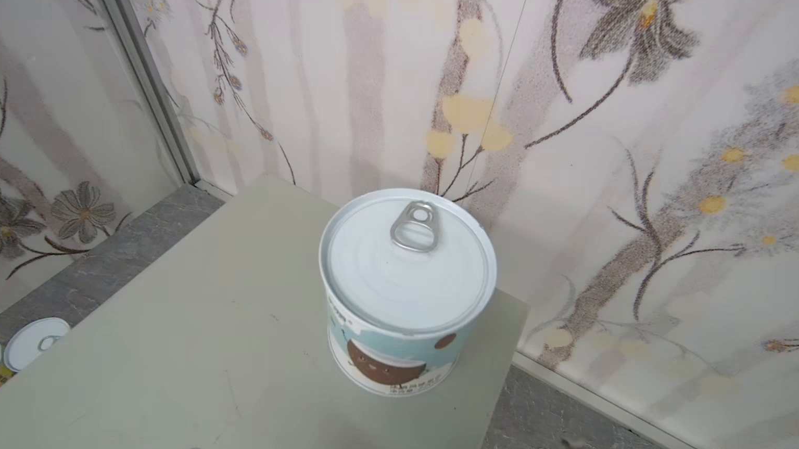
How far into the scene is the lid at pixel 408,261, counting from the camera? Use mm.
about 151 millimetres
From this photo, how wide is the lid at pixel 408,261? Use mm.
about 75 millimetres
